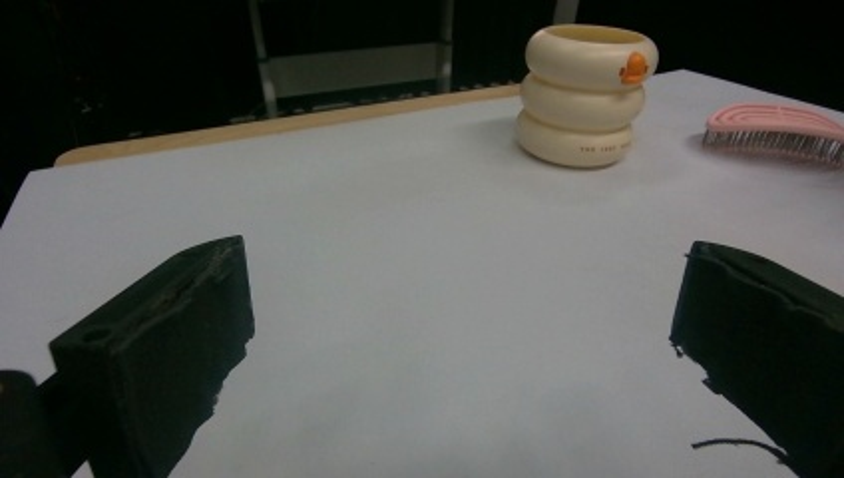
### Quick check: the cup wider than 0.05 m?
yep

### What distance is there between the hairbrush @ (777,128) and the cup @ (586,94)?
Roughly 0.190 m in a straight line.

